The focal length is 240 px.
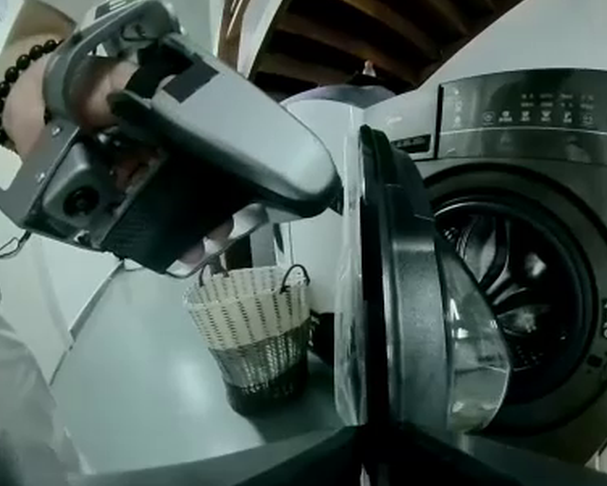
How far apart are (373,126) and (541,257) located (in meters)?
0.407

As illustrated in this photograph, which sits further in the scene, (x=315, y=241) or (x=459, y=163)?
(x=315, y=241)

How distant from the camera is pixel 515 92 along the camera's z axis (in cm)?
24.5

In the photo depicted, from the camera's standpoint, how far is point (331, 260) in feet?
2.738

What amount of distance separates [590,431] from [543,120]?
47.5cm

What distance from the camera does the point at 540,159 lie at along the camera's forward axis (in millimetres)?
225

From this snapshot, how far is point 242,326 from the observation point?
2.200 ft

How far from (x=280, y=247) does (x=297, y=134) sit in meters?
0.945

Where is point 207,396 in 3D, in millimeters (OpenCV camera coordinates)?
(-404, 555, 844)

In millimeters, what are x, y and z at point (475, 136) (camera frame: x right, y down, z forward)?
(238, -174, 305)

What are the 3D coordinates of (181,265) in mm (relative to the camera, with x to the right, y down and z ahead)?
(-69, 10, 141)

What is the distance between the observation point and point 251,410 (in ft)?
2.373

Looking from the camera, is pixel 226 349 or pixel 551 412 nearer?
pixel 551 412

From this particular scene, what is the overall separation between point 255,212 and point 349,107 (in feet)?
2.621

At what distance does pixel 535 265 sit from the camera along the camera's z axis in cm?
25.3

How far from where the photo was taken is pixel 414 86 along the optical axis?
69.45 inches

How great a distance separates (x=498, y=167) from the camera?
0.280m

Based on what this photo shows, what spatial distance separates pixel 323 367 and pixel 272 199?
969 mm

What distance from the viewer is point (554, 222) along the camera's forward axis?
0.710ft

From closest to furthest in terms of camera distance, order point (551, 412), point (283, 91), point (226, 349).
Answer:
point (551, 412) → point (226, 349) → point (283, 91)

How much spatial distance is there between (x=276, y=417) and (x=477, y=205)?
82.7 centimetres

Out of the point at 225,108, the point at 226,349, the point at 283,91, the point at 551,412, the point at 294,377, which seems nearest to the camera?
the point at 225,108
